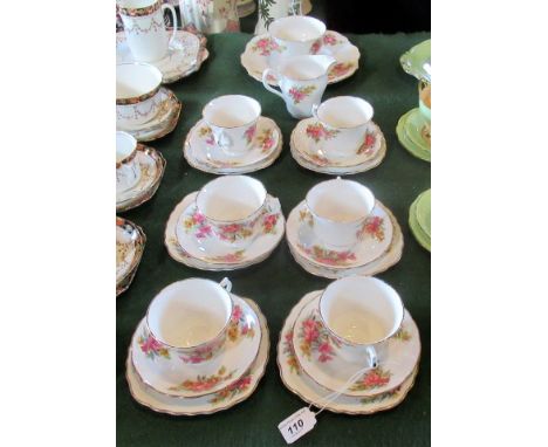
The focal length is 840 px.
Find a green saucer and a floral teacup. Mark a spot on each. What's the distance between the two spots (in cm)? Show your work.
Green saucer: at (417, 227), depth ≈ 98.3 cm
Floral teacup: at (361, 317), depth ≈ 88.5 cm
Gap across the image ≈ 12.1 cm
Depth gap = 98.3 − 88.5 = 9.8 cm
Straight-line distance = √(gap across the image² + depth gap²) = √(12.1² + 9.8²) = 15.6 cm
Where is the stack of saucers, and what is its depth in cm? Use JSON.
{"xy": [197, 349], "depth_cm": 82.0}
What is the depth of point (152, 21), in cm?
123.9
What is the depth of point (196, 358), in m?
0.832
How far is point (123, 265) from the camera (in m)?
0.948
